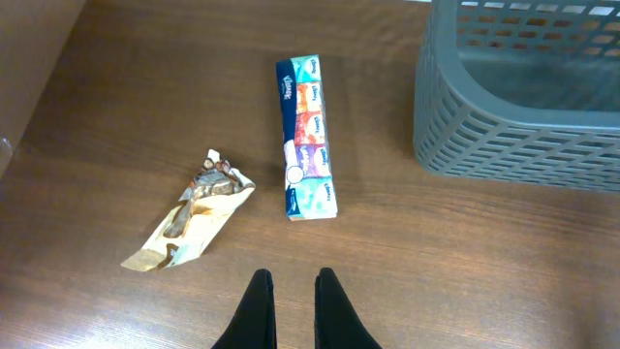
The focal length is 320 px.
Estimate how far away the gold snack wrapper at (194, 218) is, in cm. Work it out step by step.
True span ≈ 18.2 cm
Edges: (155, 269), (233, 168)
Span in pixels = √((233 − 155)² + (269 − 168)²) = 128 px
Distance from the camera = focal length × true span ÷ span in pixels = 320 × 18.2 ÷ 128 = 45.5 cm
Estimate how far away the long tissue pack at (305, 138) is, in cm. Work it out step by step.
True span ≈ 6.5 cm
Edges: (284, 141), (326, 136)
Span in pixels = √((326 − 284)² + (141 − 136)²) = 42 px
Distance from the camera = focal length × true span ÷ span in pixels = 320 × 6.5 ÷ 42 = 49.5 cm
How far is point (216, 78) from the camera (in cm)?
58.9
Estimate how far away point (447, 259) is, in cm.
47.0
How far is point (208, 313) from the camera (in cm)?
46.8
